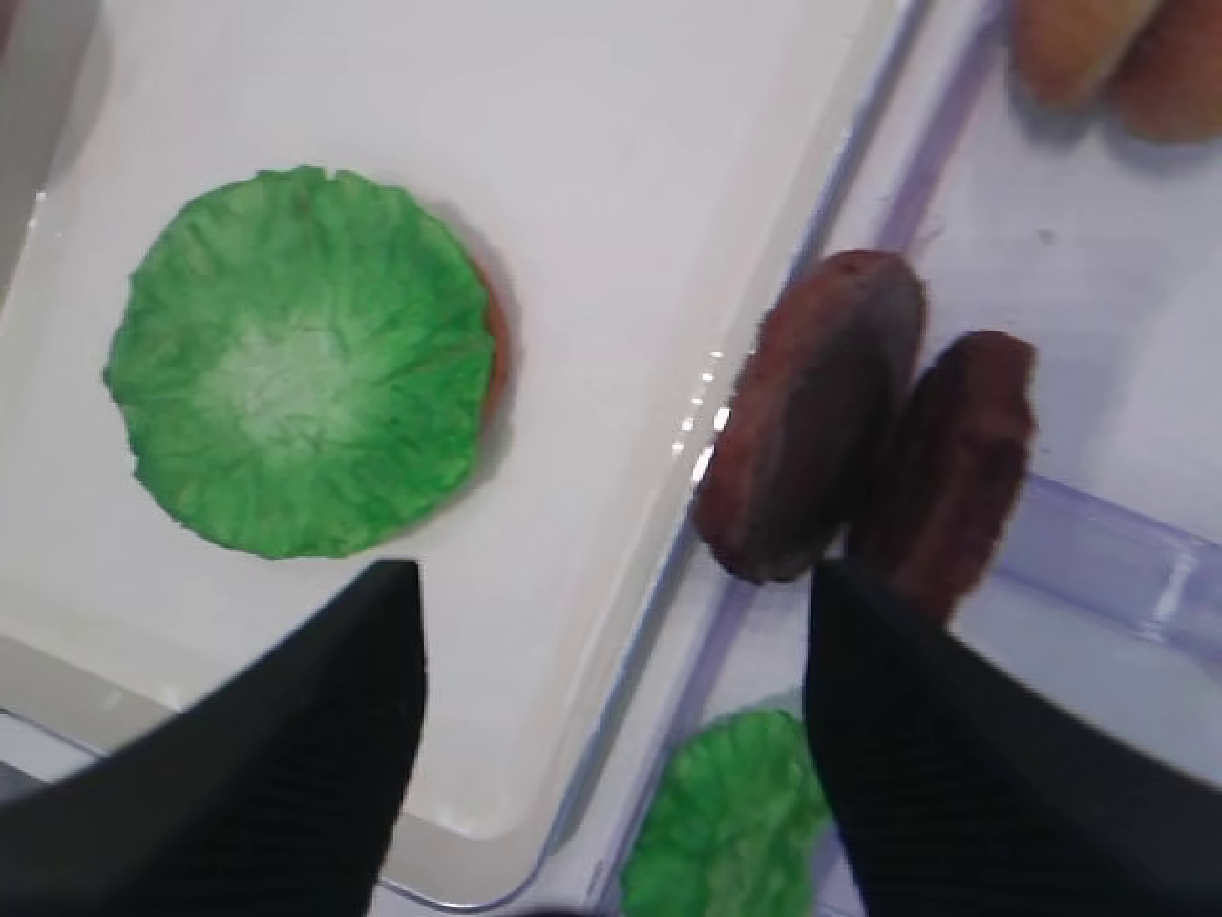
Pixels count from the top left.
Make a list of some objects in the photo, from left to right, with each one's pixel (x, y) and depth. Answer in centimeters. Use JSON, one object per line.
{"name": "green toy lettuce", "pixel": [298, 365], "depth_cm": 28.8}
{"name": "dark brown toy patty", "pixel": [497, 323], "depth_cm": 29.2}
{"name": "white tray", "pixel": [642, 180], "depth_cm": 29.3}
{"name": "green toy lettuce", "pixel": [734, 822], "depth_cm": 27.1}
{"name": "dark brown toy patty", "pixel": [821, 388], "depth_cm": 22.2}
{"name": "dark brown toy patty", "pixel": [946, 490], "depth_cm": 19.7}

